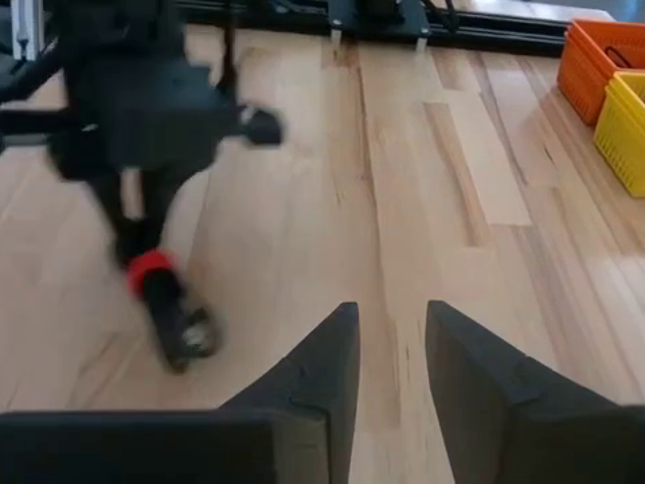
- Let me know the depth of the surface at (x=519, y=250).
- 0.339m from the camera.
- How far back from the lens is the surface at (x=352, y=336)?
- It's about 0.083m away.
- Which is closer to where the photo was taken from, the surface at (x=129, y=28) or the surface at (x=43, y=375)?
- The surface at (x=129, y=28) is in front.
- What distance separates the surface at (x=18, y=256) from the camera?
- The surface at (x=18, y=256) sits about 0.308m away.
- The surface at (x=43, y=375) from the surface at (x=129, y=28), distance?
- I'd say 0.194m.
